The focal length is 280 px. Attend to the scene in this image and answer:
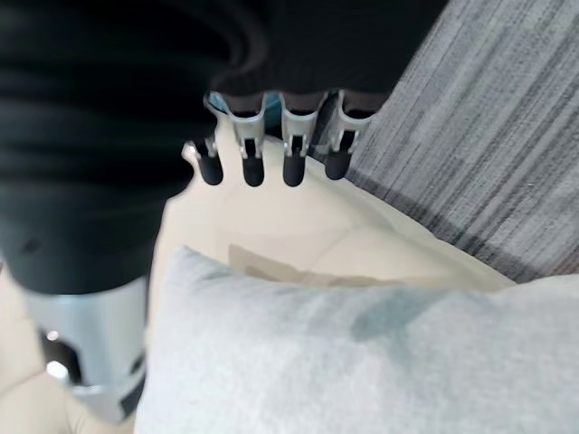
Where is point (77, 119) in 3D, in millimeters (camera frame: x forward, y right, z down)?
(45, -31, -17)

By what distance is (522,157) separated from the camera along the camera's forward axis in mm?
565

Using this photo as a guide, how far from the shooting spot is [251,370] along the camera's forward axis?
164mm

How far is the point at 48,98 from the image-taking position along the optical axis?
0.04m

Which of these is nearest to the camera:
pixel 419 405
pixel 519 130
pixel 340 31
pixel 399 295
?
pixel 340 31

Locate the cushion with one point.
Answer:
(362,353)

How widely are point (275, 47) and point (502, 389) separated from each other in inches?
6.28

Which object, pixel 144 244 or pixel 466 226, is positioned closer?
pixel 144 244

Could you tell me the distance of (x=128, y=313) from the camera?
2.66 inches

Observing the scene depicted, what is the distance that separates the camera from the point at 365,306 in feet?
0.57

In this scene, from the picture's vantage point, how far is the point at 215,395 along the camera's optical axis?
0.17 m

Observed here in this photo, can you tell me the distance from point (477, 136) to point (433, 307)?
60.8 centimetres

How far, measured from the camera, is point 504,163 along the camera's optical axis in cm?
58.4

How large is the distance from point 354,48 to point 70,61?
5.6cm

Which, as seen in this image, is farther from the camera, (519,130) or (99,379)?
(519,130)

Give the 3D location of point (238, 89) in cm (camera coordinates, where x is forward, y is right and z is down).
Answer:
(7.1, -0.9, -3.5)

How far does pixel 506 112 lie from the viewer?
57.4 cm

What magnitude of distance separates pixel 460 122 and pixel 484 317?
0.62 meters
